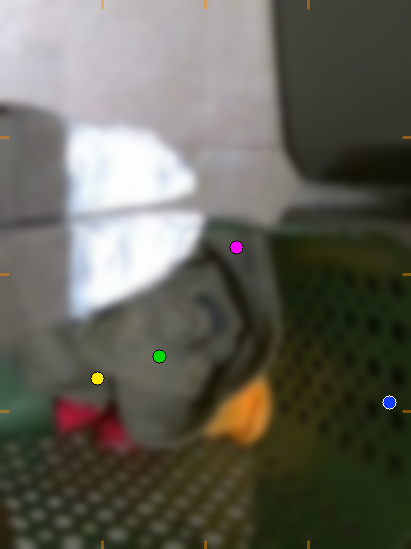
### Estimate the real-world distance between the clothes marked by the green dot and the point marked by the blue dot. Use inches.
8.3in

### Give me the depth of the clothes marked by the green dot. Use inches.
26.5in

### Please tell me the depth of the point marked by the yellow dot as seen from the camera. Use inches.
27.2in

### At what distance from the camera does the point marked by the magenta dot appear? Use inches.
27.2in

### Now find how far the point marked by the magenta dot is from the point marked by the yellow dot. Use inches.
7.2in

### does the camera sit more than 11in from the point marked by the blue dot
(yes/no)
yes

